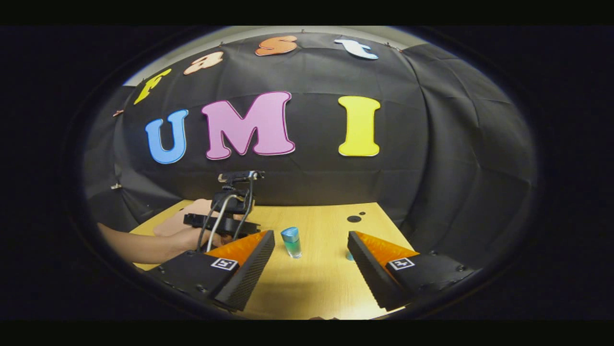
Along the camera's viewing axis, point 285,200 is 0.631 meters out.
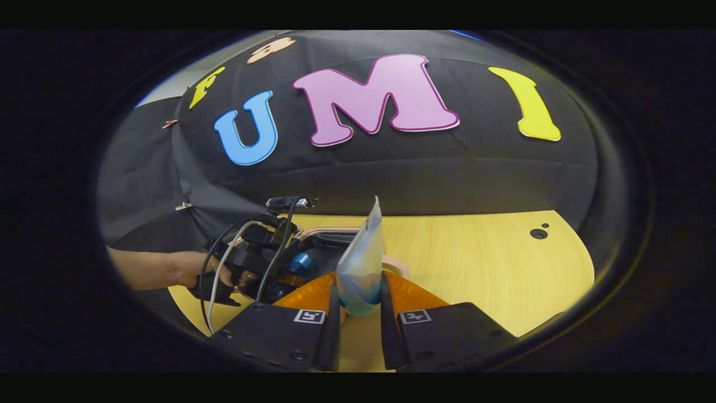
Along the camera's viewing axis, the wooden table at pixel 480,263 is 0.256 meters out.
